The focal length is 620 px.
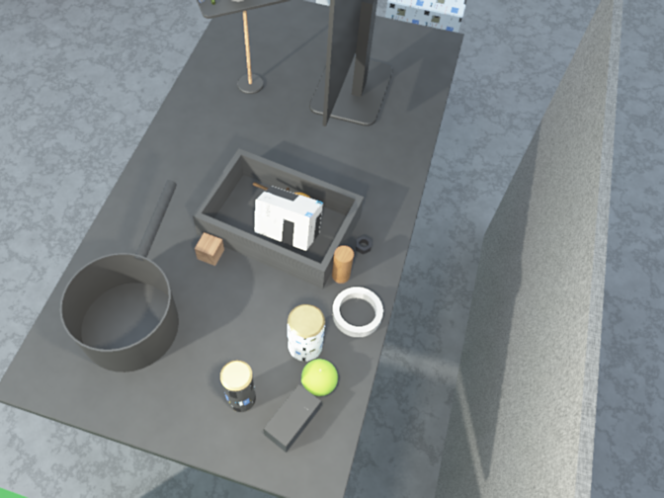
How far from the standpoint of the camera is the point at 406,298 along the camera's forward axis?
7.473ft

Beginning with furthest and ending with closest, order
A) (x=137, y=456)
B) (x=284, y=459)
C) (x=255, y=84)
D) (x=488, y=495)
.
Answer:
(x=137, y=456) > (x=255, y=84) > (x=488, y=495) > (x=284, y=459)

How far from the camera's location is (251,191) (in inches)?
54.47

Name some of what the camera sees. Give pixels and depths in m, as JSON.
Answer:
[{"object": "cylinder", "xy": [342, 264], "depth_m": 1.211}, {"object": "box", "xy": [288, 217], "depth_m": 1.208}, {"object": "can", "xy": [305, 332], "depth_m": 1.086}]

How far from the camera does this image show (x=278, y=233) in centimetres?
124.2

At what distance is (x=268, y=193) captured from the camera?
4.068 feet

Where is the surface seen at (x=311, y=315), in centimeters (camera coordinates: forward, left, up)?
(110.3, 3.6, -12.0)

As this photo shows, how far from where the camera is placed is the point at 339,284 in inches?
50.29

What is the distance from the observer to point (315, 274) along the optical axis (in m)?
1.23

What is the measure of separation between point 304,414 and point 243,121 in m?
0.75

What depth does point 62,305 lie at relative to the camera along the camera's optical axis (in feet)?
3.60

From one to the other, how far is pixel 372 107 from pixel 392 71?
0.14 metres

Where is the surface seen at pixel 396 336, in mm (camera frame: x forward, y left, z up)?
(2199, -229, -310)

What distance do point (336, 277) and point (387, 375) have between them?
95.5cm

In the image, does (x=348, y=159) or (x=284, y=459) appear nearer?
(x=284, y=459)

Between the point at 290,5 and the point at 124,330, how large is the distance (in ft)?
3.41

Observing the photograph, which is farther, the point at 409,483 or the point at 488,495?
the point at 409,483

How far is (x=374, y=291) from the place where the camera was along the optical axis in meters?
1.27
